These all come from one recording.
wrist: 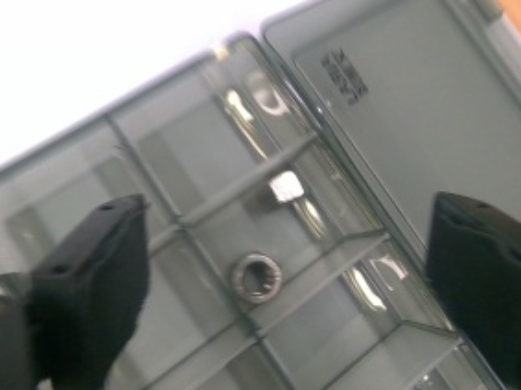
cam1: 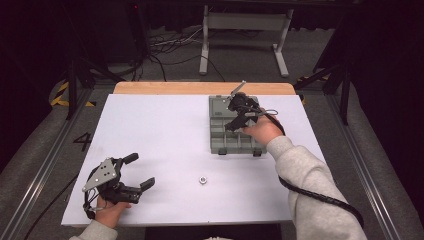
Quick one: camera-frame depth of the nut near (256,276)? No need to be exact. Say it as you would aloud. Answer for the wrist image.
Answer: Eighteen centimetres
